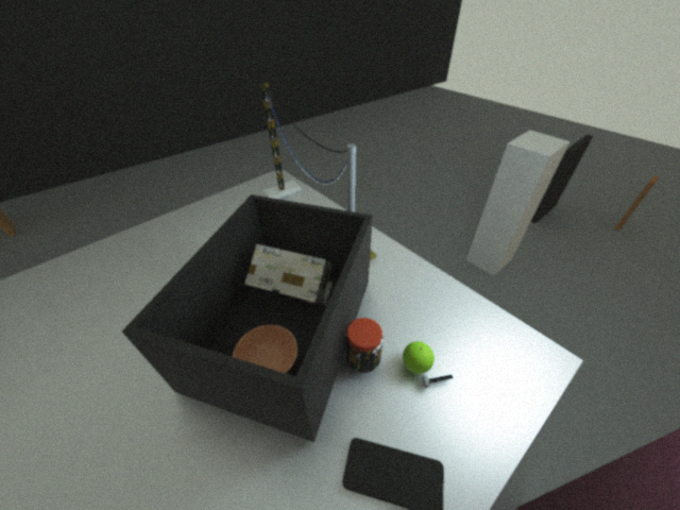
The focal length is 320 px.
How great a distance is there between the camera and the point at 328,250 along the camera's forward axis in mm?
787

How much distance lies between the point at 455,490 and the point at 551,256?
2067mm

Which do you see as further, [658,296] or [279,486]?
[658,296]

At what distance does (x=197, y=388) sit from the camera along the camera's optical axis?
22.35 inches

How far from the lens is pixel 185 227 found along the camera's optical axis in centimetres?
102.8

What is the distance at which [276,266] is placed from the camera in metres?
0.704

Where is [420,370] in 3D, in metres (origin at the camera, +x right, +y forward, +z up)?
(0.158, 0.625, -0.228)

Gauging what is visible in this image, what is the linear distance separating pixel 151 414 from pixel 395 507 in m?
0.472

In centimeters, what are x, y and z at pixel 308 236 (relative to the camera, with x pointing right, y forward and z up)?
(-7.7, 77.7, 4.6)

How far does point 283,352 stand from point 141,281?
0.471 meters

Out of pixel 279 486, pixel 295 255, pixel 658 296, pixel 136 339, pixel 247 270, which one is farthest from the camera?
pixel 658 296

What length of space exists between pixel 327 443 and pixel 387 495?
12.4 centimetres

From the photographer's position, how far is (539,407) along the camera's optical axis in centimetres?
60.3

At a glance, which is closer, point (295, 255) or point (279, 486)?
point (279, 486)

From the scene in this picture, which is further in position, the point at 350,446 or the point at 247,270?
the point at 247,270

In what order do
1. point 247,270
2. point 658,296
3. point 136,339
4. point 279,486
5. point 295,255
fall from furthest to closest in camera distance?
point 658,296 → point 247,270 → point 295,255 → point 279,486 → point 136,339

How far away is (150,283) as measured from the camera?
0.855 metres

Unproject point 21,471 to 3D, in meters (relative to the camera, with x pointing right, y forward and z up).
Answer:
(-0.547, 0.544, -0.372)

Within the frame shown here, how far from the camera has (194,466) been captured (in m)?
0.543

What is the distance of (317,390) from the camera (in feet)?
1.660

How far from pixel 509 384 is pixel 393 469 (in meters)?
0.291

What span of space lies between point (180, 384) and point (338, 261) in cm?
42.7

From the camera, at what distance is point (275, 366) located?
667 mm
